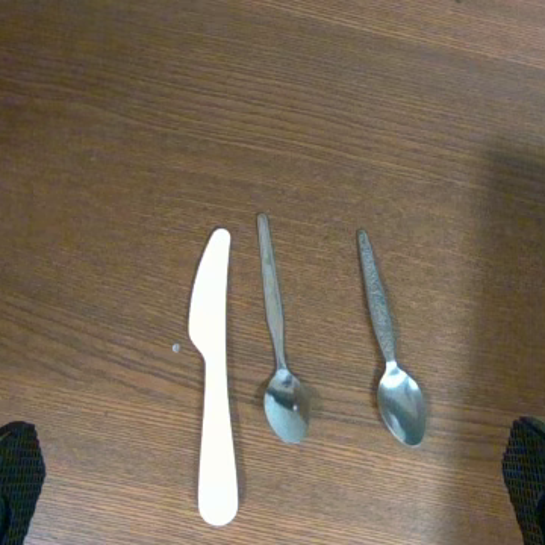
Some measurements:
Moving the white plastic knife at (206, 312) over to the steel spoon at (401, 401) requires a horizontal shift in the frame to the right.
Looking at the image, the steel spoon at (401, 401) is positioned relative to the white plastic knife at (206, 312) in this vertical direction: down.
